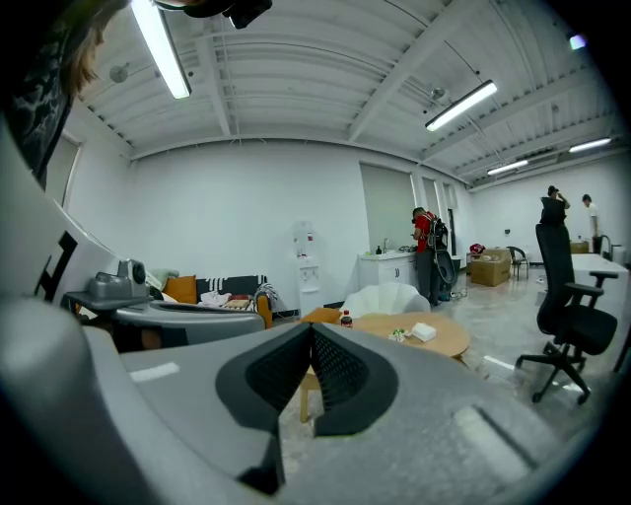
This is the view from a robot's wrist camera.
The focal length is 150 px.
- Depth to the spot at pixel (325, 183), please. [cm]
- 218.9 cm.
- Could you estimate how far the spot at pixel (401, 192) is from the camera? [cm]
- 267.7 cm.
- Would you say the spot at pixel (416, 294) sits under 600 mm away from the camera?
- nope
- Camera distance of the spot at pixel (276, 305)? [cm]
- Estimated at 198.3 cm.
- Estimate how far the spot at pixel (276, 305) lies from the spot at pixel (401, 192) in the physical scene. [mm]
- Roughly 3116 mm in a straight line.
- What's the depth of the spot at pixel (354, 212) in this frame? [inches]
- About 90.1 in from the camera.
